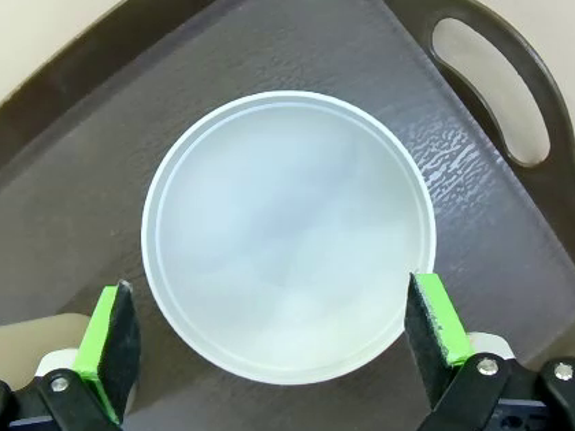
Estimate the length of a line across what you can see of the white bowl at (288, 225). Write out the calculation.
Real span ≈ 11.3 cm
Edge pixels: (219, 367), (353, 106)
Span in pixels = √((353 - 219)² + (367 - 106)²) = 293 px
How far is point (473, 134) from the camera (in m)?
0.24
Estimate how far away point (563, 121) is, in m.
0.21
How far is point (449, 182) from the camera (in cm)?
23.7
